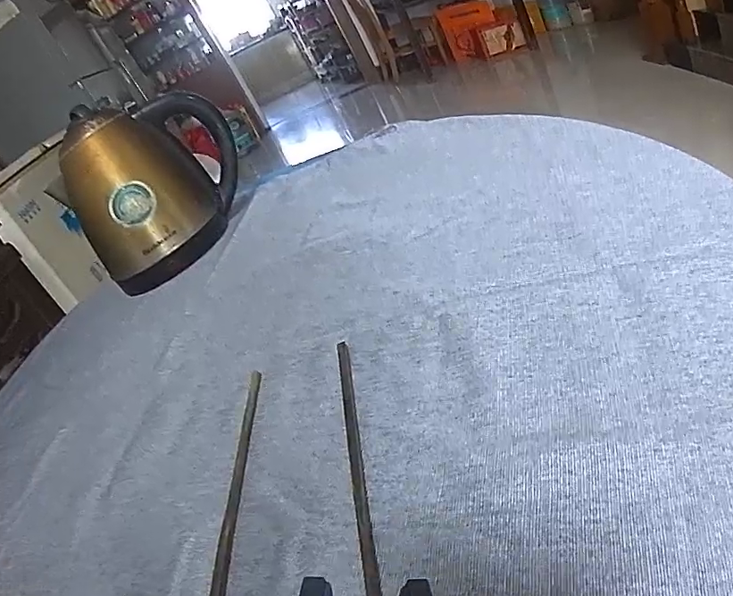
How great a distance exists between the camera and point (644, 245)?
1.030ft

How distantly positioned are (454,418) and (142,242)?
453mm

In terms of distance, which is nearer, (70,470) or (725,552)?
(725,552)

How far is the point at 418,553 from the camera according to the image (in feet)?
0.67

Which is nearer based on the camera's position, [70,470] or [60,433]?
[70,470]

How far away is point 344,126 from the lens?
11.372ft

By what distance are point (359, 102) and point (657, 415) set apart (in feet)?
13.20

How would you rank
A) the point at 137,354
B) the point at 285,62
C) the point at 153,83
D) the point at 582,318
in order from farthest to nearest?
the point at 285,62 > the point at 153,83 > the point at 137,354 > the point at 582,318

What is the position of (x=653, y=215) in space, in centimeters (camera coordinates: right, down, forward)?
(19.1, -6.7, 33.7)

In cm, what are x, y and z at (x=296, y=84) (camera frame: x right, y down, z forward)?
(-60.2, -197.9, 472.0)

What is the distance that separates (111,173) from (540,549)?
1.848 feet

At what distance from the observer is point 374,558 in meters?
0.21

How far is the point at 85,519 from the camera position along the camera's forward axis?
1.041 feet

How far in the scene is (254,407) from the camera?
1.091 ft

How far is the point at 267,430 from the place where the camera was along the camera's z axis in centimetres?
31.0

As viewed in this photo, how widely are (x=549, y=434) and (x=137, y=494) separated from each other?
0.25 meters

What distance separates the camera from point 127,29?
12.772ft

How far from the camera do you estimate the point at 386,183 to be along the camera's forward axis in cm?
54.9

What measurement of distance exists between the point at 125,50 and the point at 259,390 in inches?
169.88

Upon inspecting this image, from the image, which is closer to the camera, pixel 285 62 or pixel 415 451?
pixel 415 451

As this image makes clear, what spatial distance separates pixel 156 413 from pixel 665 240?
1.217 feet

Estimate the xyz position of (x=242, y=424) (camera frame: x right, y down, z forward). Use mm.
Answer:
(-77, 76, 325)

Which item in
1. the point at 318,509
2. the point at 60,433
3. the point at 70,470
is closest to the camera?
the point at 318,509
